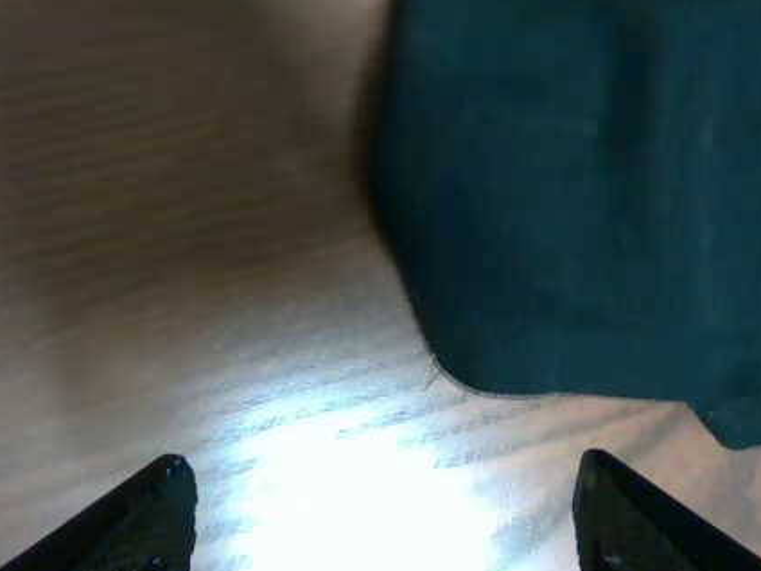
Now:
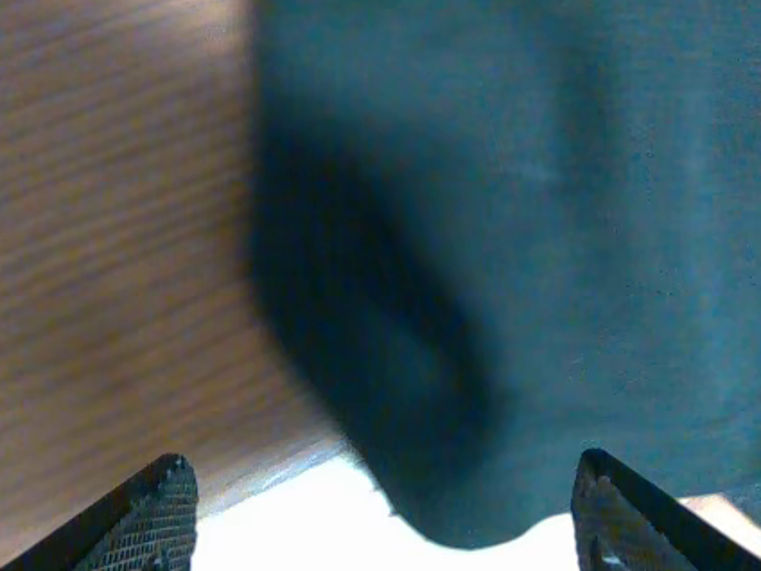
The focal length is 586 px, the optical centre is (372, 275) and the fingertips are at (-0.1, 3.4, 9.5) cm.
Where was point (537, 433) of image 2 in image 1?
[560, 324]
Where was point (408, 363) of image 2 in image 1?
[469, 259]
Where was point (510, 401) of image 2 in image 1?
[544, 297]
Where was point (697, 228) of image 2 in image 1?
[701, 186]
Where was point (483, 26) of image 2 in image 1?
[565, 17]
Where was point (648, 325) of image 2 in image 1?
[657, 252]
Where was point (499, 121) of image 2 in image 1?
[565, 85]
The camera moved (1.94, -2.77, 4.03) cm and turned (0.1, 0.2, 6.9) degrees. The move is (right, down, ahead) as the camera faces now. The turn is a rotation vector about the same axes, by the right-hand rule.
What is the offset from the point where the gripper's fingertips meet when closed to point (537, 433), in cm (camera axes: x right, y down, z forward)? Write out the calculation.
Match in image 1: (560, 324)
Lens distortion: small
With the camera's turn undone = (560, 324) rotated by (-0.1, -0.2, -6.9) degrees = (562, 302)
Parallax in y = 302 - 433 = -131 px
Pixels from centre = 302 - 275 = 27 px
Depth = (focal length * move down - pixels from centre * move ahead) / parallax = (586 * (-2.77) - 27 * 4.03) / (-131) = (-1623.22 - 108.81) / (-131) = -1732.03 / (-131) = 13.2 cm
Right of the camera = (x - centre x) * depth / focal length = (537 - 372) * 13.2 / 586 = 3.7 cm
Down from the camera = (y - centre y) * depth / focal length = (433 - 275) * 13.2 / 586 = 3.6 cm
Offset = (right, down, depth) - fingertips = (3.7, 3.6, 13.2) - (-0.1, 3.4, 9.5) = (3.8, 0.2, 3.7) cm
Would closing now pinch that exact spot? no
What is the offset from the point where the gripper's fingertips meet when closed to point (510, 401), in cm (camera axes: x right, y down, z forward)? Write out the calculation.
Match in image 1: (544, 297)
Lens distortion: small
With the camera's turn undone = (544, 297) rotated by (-0.1, -0.2, -6.9) degrees = (543, 277)
Parallax in y = 277 - 401 = -124 px
Pixels from centre = 277 - 275 = 2 px
Depth = (focal length * move down - pixels from centre * move ahead) / parallax = (586 * (-2.77) - 2 * 4.03) / (-124) = (-1623.22 - 8.06) / (-124) = -1631.28 / (-124) = 13.2 cm
Right of the camera = (x - centre x) * depth / focal length = (510 - 372) * 13.2 / 586 = 3.1 cm
Down from the camera = (y - centre y) * depth / focal length = (401 - 275) * 13.2 / 586 = 2.8 cm
Offset = (right, down, depth) - fingertips = (3.1, 2.8, 13.2) - (-0.1, 3.4, 9.5) = (3.2, -0.6, 3.7) cm
Would closing now pinch that exact spot? no
